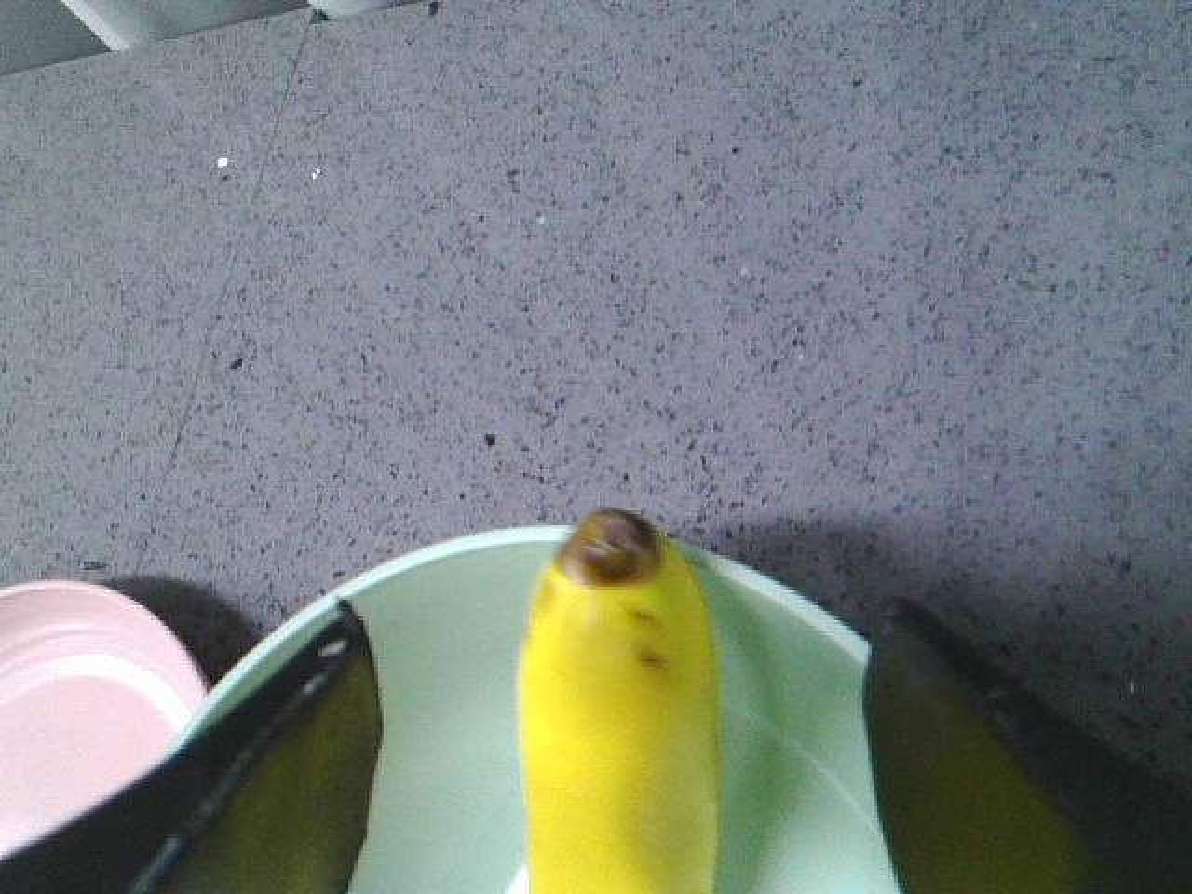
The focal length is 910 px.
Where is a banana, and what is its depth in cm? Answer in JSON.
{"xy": [619, 660], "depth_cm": 16.4}
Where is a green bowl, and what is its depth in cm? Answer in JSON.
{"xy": [440, 609], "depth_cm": 21.2}
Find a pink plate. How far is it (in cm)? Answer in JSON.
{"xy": [101, 688], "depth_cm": 32.4}
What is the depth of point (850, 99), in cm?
33.6
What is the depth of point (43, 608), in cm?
33.0
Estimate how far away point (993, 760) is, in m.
0.081
